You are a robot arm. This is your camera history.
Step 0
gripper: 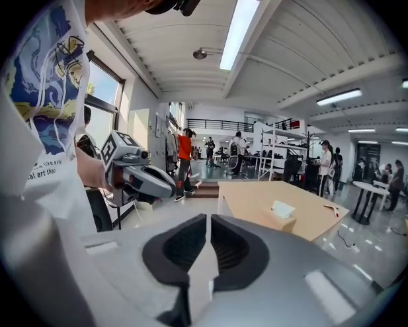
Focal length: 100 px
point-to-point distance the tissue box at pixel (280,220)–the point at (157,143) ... 2.13 meters.
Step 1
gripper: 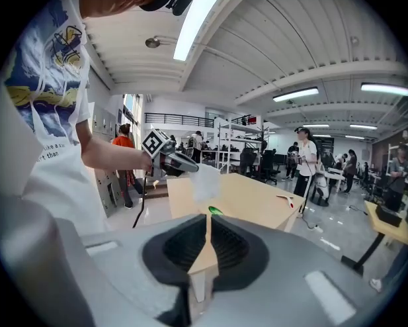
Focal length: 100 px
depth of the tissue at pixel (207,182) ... 0.33 meters.
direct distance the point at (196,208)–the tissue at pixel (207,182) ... 0.37 meters.
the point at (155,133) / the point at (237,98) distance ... 3.59 meters.
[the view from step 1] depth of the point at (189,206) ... 0.63 meters.
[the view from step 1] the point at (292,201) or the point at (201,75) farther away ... The point at (201,75).
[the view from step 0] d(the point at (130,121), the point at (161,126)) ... 0.67 meters.
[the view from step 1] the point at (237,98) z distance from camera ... 2.89 meters.
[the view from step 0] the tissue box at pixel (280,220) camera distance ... 0.35 meters.
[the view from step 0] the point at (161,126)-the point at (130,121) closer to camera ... The point at (130,121).
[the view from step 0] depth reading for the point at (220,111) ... 4.91 meters.
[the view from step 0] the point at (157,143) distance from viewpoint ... 1.90 meters.
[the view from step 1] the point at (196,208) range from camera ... 0.61 meters.
